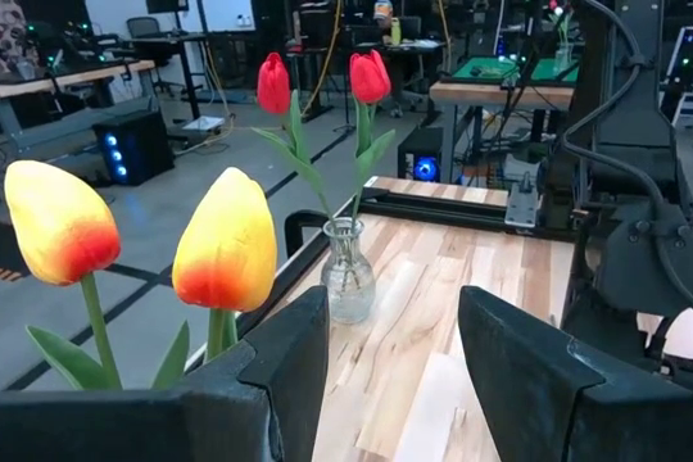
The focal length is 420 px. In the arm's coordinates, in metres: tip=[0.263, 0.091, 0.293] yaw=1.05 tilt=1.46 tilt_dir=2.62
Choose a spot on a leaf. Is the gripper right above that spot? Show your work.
Leaf: pixel (67, 358)
Where the gripper would land: below the image
Error right in the image: about -0.118 m
Error up in the image: about 0.025 m
Image right, in the arm's axes = (cos(yaw), sin(yaw)) = (cos(1.05), sin(1.05)) = (0.498, 0.867)
Image up, in the arm's axes = (-sin(yaw), cos(yaw)) = (-0.867, 0.498)
Move = error right * image right + error up * image up = -0.118 * (0.498, 0.867) + 0.025 * (-0.867, 0.498) = (-0.080, -0.090) m
New position = tip + move = (0.263, 0.091) + (-0.080, -0.090) = (0.183, 0.001) m
Distance to move = sqrt((-0.080)^2 + (-0.090)^2) = 0.120 m
Lined up (within 0.02 m)? 0.120 >= 0.02, so no
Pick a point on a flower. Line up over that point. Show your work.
Flower: pixel (67, 236)
Where the gripper would land: below the image
Error right in the image: about -0.109 m
Error up in the image: about 0.035 m
Image right, in the arm's axes = (cos(yaw), sin(yaw)) = (cos(1.05), sin(1.05)) = (0.498, 0.867)
Image up, in the arm's axes = (-sin(yaw), cos(yaw)) = (-0.867, 0.498)
Move = error right * image right + error up * image up = -0.109 * (0.498, 0.867) + 0.035 * (-0.867, 0.498) = (-0.085, -0.077) m
New position = tip + move = (0.263, 0.091) + (-0.085, -0.077) = (0.178, 0.014) m
Distance to move = sqrt((-0.085)^2 + (-0.077)^2) = 0.115 m
Lined up to begin with (within 0.02 m)? 0.115 >= 0.02, so no
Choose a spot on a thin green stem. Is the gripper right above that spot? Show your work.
Thin green stem: pixel (87, 281)
Where the gripper would land: below the image
Error right in the image: about -0.108 m
Error up in the image: about 0.035 m
Image right, in the arm's axes = (cos(yaw), sin(yaw)) = (cos(1.05), sin(1.05)) = (0.498, 0.867)
Image up, in the arm's axes = (-sin(yaw), cos(yaw)) = (-0.867, 0.498)
Move = error right * image right + error up * image up = -0.108 * (0.498, 0.867) + 0.035 * (-0.867, 0.498) = (-0.084, -0.076) m
New position = tip + move = (0.263, 0.091) + (-0.084, -0.076) = (0.179, 0.015) m
Distance to move = sqrt((-0.084)^2 + (-0.076)^2) = 0.113 m
Lined up (within 0.02 m)? 0.113 >= 0.02, so no
